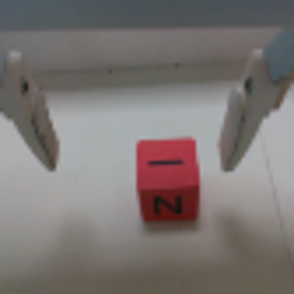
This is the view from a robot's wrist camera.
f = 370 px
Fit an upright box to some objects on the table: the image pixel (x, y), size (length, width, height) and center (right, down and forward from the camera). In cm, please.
- red cube: [166, 169], [3.5, 3.4, 3.6], [1.3, 2.1, 22.0] cm

